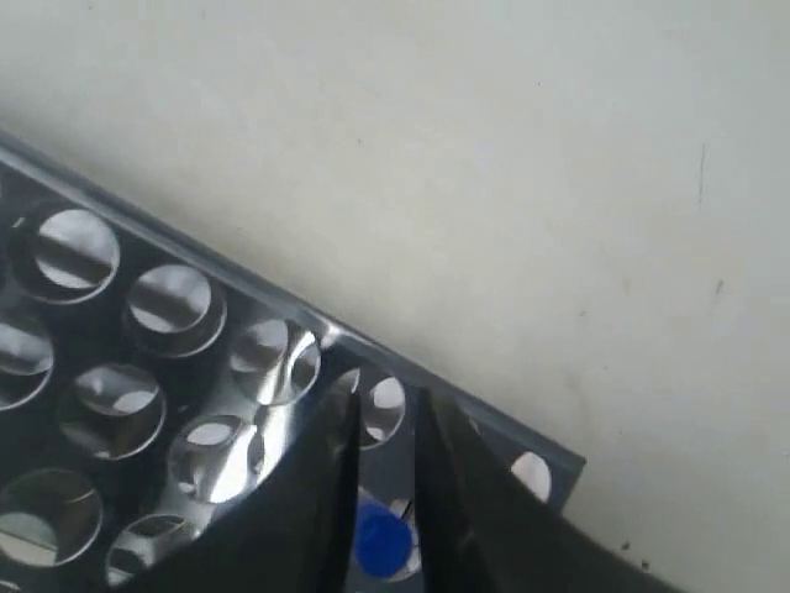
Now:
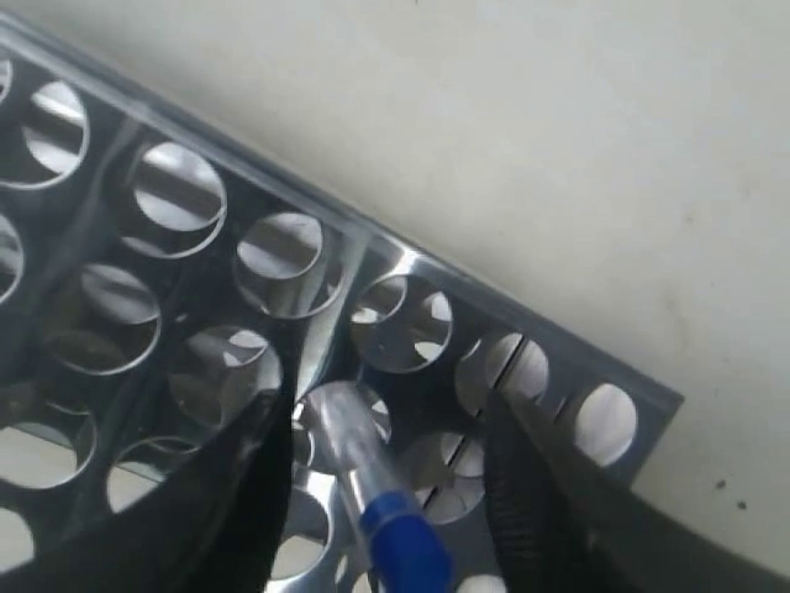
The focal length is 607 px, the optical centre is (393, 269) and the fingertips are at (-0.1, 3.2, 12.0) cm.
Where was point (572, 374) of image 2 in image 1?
[500, 445]
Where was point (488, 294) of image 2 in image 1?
[429, 378]
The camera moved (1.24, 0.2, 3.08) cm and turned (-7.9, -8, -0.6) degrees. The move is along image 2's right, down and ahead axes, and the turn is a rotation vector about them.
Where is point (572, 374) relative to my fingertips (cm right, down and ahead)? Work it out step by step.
Match in image 1: (500, 445)
Lens distortion: small
Without the rotation = (500, 445) rotated by (7.9, 8, 0.6) degrees = (584, 363)
Disparity in x = 584 - 572 = 12 px
Pixels from centre = 584 - 393 = 191 px
Depth = (focal length * move right - pixels from centre * move ahead) / disparity = (607 * 1.24 - 191 * 3.08) / 12 = (752.68 - 588.28) / 12 = 164.4 / 12 = 13.7 cm
Right of the camera = (x - centre x) * depth / focal length = (572 - 393) * 13.7 / 607 = 4.0 cm
Down from the camera = (y - centre y) * depth / focal length = (374 - 269) * 13.7 / 607 = 2.4 cm
Offset = (right, down, depth) - fingertips = (4.0, 2.4, 13.7) - (-0.1, 3.2, 12.0) = (4.1, -0.8, 1.7) cm
Between the fingers? no
